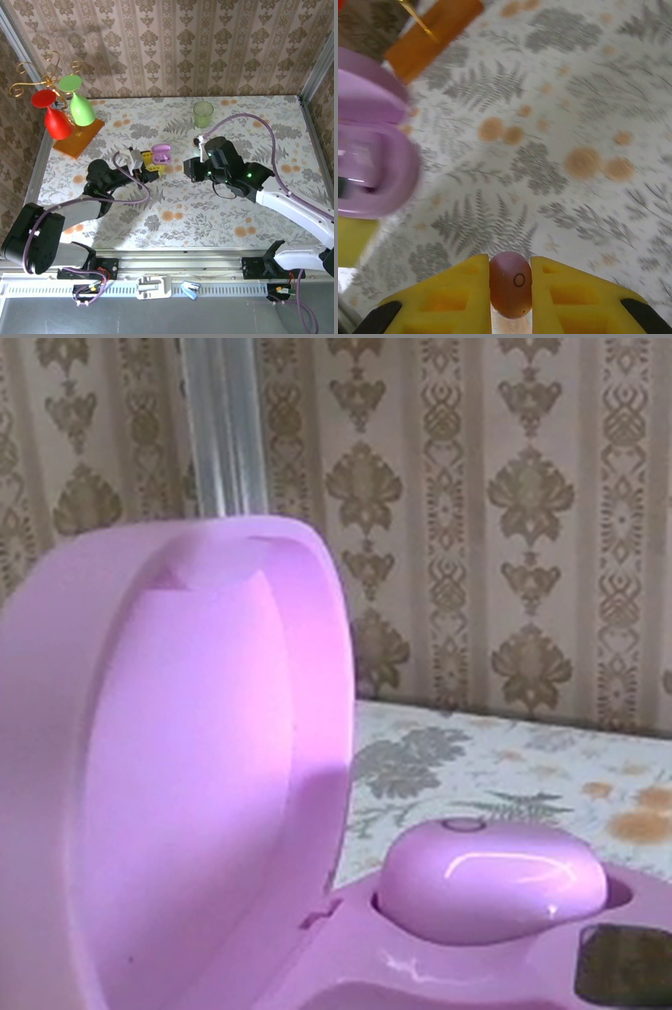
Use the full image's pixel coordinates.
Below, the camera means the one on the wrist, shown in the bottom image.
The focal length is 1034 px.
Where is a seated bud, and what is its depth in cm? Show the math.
Position in the image: (493, 873)
Edge pixels: (376, 883), (607, 883)
Size in pixels = 607 - 376 = 231 px
Actual size ≈ 2.1 cm
Distance = focal length × actual size / size in pixels = 1034 × 2.1 / 231 = 9.4 cm
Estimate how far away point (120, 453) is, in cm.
75.8
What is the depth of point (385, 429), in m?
0.798
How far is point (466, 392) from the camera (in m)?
0.762
